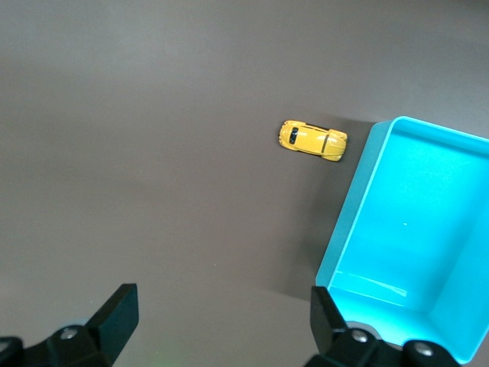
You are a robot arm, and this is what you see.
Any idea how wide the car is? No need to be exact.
2 inches.
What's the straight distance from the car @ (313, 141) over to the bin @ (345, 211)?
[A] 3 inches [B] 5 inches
[B]
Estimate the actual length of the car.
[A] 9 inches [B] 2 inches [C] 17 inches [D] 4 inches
[D]
